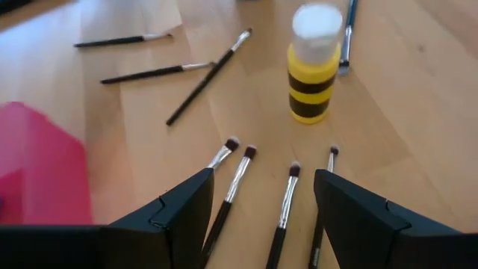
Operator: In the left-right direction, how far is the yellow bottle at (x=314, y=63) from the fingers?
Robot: I'd say 1.3 inches to the right.
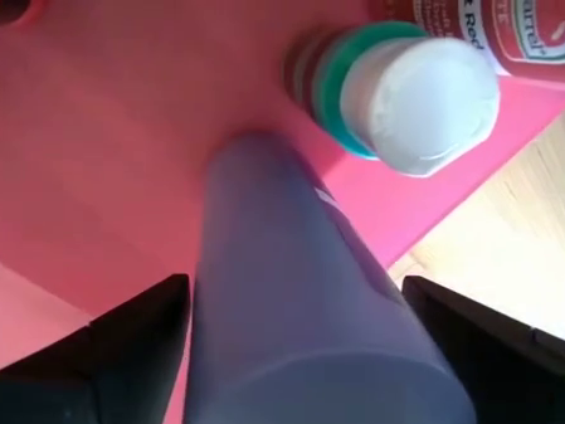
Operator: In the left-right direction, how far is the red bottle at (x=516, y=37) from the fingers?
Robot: I'd say 1.7 inches to the right.
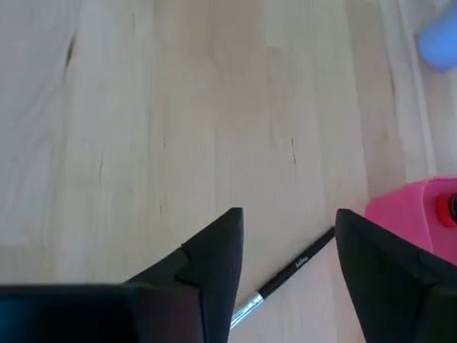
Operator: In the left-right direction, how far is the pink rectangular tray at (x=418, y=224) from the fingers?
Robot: I'd say 3.7 inches to the right.
